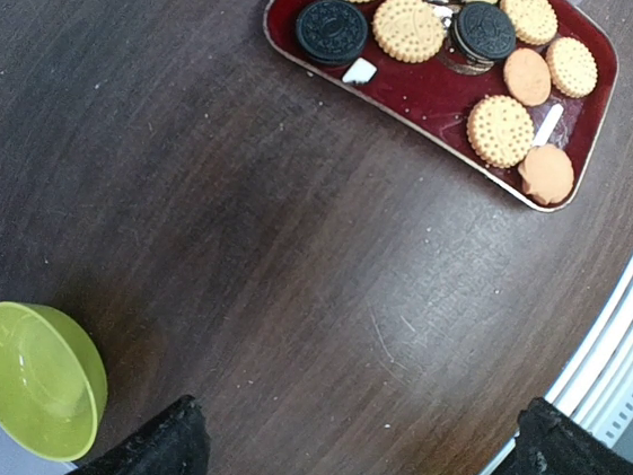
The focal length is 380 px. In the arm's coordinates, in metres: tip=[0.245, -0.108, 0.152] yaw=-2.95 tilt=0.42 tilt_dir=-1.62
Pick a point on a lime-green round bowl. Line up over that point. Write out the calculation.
Lime-green round bowl: at (46, 371)
Where the gripper would land: (338, 307)
Error right in the picture ≈ -0.220 m
Error up in the picture ≈ -0.056 m
Picture right, in the arm's axes = (cos(yaw), sin(yaw)) = (cos(-2.95), sin(-2.95)) = (-0.982, -0.190)
Picture up, in the arm's axes = (-sin(yaw), cos(yaw)) = (0.190, -0.982)
Move = error right × picture right + error up × picture up = -0.220 × (-0.982, -0.190) + (-0.056) × (0.190, -0.982) = (0.205, 0.097) m
New position = tip + move = (0.245, -0.108) + (0.205, 0.097) = (0.450, -0.011) m
Distance to move = √(0.205² + 0.097²) = 0.227 m
Lined up before the move (within 0.02 m)? 0.227 ≥ 0.02, so no
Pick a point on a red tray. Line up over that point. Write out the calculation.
Red tray: at (432, 98)
Where the gripper would land: (338, 307)
Error right in the picture ≈ 0.061 m
Error up in the picture ≈ 0.136 m
Picture right, in the arm's axes = (cos(yaw), sin(yaw)) = (cos(-2.95), sin(-2.95)) = (-0.982, -0.190)
Picture up, in the arm's axes = (-sin(yaw), cos(yaw)) = (0.190, -0.982)
Move = error right × picture right + error up × picture up = 0.061 × (-0.982, -0.190) + 0.136 × (0.190, -0.982) = (-0.034, -0.145) m
New position = tip + move = (0.245, -0.108) + (-0.034, -0.145) = (0.211, -0.253) m
Distance to move = √((-0.034)² + (-0.145)²) = 0.149 m
Lined up before the move (within 0.02 m)? 0.149 ≥ 0.02, so no
